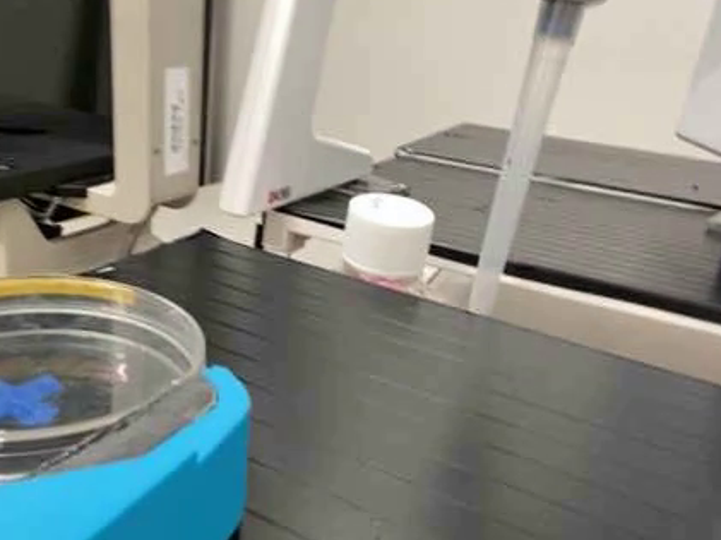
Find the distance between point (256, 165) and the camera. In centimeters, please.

Around 38.8 centimeters.

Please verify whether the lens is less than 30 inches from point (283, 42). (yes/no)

Yes.

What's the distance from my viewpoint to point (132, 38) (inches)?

Around 13.8 inches.

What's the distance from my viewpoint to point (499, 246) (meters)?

Around 0.343 meters.

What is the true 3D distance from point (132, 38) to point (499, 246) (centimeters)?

Around 18.9 centimeters.

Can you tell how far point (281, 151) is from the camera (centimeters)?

Around 40.3 centimeters.

